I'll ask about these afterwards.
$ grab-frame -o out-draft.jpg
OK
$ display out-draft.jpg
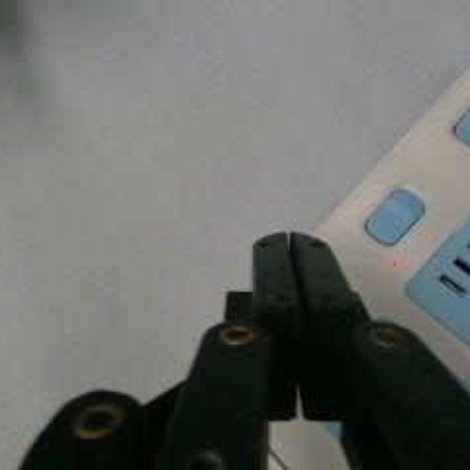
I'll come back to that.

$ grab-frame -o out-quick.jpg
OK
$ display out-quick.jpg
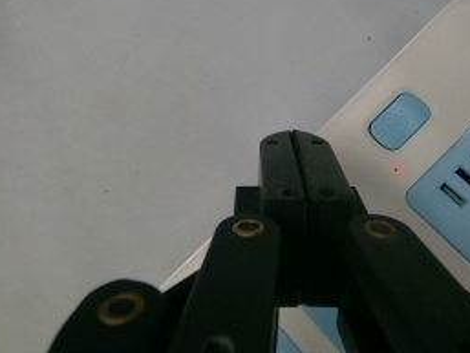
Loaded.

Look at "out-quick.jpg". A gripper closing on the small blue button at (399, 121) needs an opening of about 11 mm.
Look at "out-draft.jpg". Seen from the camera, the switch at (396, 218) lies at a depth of 129 mm.
